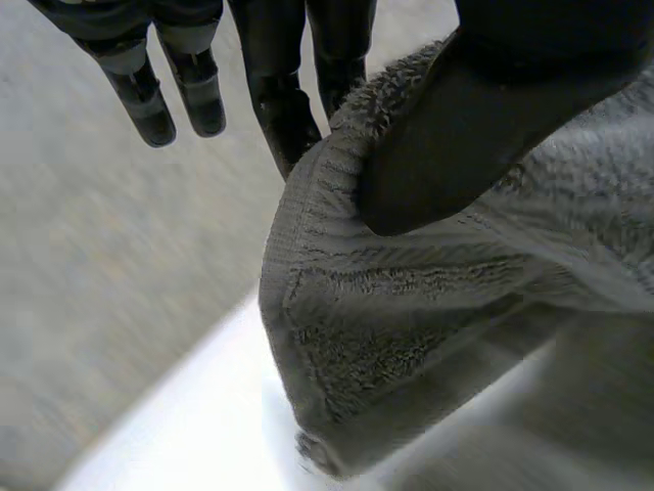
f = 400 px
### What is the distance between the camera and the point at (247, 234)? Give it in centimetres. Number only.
57.6

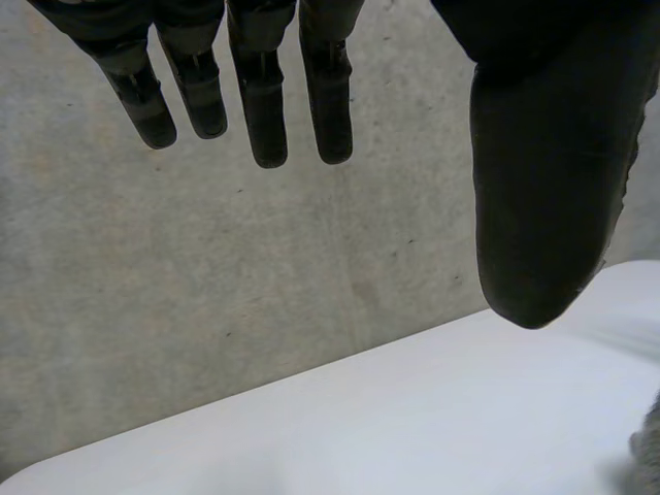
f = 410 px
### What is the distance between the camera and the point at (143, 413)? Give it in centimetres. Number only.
62.5

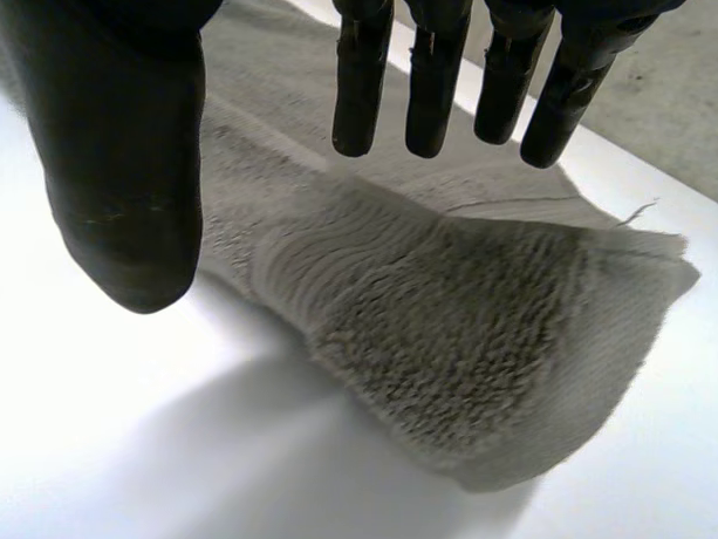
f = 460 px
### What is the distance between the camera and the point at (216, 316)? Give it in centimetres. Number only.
27.2

